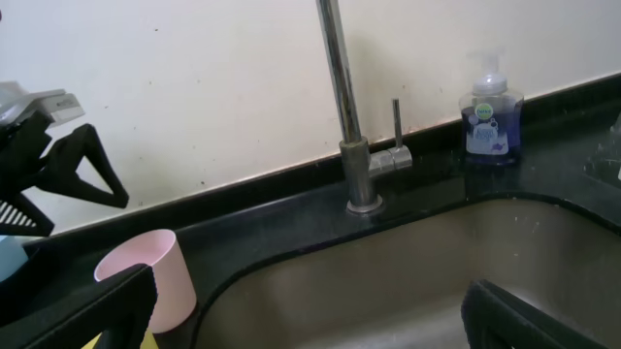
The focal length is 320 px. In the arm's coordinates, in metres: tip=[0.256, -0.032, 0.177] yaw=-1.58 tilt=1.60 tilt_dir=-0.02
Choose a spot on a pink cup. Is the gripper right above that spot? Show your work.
Pink cup: pixel (151, 248)
Where the gripper would land: below the image
Error right in the image ~ -0.206 m
Error up in the image ~ 0.194 m
Image right, in the arm's axes = (cos(yaw), sin(yaw)) = (cos(-1.58), sin(-1.58)) = (-0.009, -1.000)
Image up, in the arm's axes = (-sin(yaw), cos(yaw)) = (1.000, -0.009)
Move = error right * image right + error up * image up = -0.206 * (-0.009, -1.000) + 0.194 * (1.000, -0.009) = (0.196, 0.204) m
Goal = tip + move = (0.256, -0.032) + (0.196, 0.204) = (0.452, 0.172) m
Length of the move = sqrt(0.196**2 + 0.204**2) = 0.283 m
Lined up (within 0.02 m)? 0.283 >= 0.02, so no
